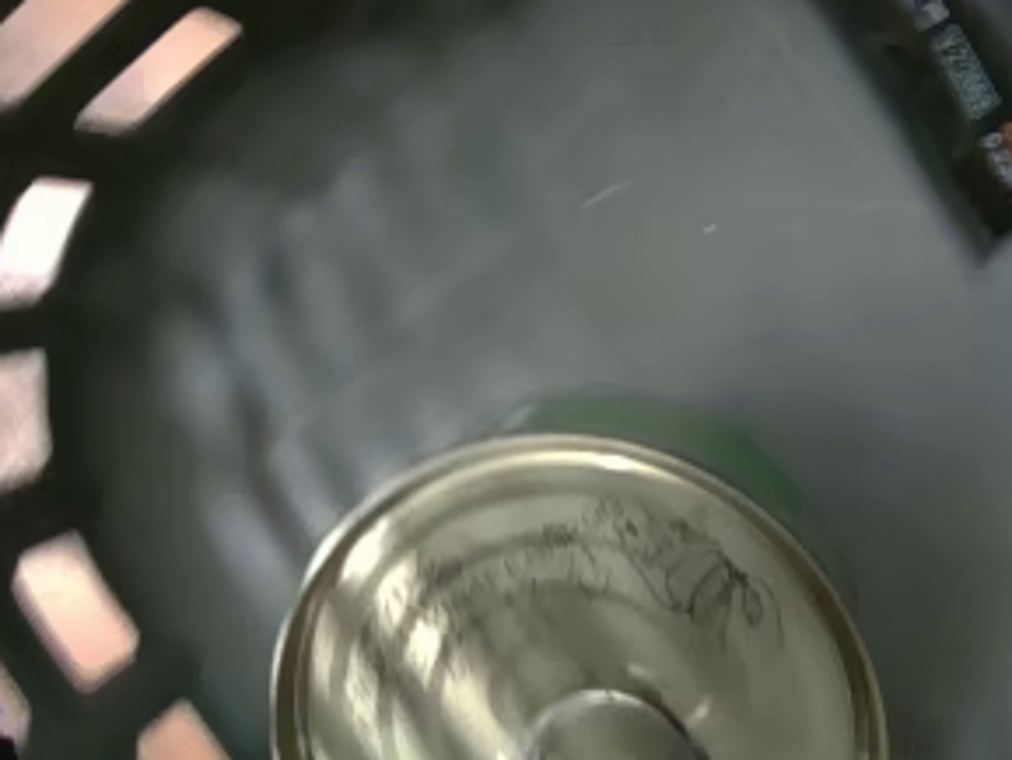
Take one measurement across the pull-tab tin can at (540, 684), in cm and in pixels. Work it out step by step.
True size ≈ 7.0 cm
Edge pixels: (273, 689), (872, 680)
Apparent size = √((872 − 273)² + (689 − 680)²) = 599 px
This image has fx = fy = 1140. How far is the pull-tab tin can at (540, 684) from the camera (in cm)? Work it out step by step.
Depth = focal length × true size / apparent size = 1140 × 7.0 / 599 = 13.3 cm
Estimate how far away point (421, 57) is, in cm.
15.6
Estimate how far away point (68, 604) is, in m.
0.149
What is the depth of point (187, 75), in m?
0.144
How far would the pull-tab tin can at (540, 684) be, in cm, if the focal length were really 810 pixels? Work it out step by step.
Depth = focal length × true size / apparent size = 810 × 7.0 / 599 = 9.5 cm
